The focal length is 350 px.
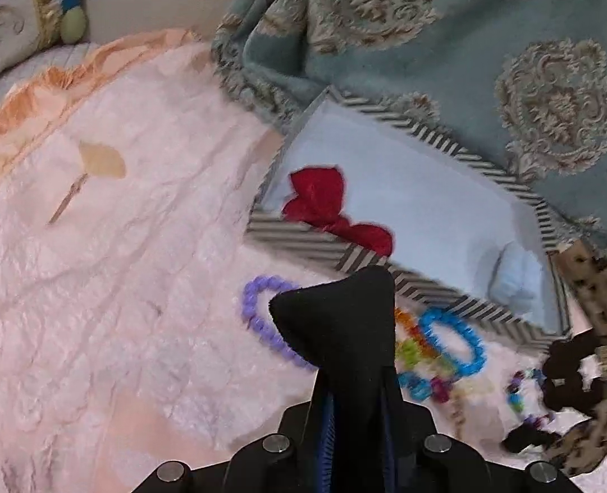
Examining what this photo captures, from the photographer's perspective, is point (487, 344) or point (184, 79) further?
point (184, 79)

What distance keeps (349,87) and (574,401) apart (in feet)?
1.344

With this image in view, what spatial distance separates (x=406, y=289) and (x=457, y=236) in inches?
4.66

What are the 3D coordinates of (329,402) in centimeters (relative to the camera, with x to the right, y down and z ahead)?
(0.7, 4.7, 9.6)

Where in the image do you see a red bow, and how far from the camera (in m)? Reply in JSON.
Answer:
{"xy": [331, 204], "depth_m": 0.285}

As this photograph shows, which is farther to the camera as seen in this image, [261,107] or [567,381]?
[261,107]

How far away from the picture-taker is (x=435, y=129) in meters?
0.402

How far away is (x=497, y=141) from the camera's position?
1.286 feet

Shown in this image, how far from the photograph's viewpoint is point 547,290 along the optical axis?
321mm

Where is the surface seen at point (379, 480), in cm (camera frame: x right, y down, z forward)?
(2.3, 7.8, 9.3)

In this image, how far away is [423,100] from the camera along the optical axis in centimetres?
39.8

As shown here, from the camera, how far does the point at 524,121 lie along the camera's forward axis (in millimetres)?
377

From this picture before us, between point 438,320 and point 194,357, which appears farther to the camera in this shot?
point 438,320

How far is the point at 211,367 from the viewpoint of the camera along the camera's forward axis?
194 mm

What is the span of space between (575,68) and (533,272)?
0.327m

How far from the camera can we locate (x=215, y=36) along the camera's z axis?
376mm

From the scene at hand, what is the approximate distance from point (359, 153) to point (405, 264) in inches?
5.61

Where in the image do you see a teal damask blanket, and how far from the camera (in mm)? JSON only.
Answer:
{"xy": [555, 69], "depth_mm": 337}

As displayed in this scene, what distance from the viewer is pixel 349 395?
0.099 meters
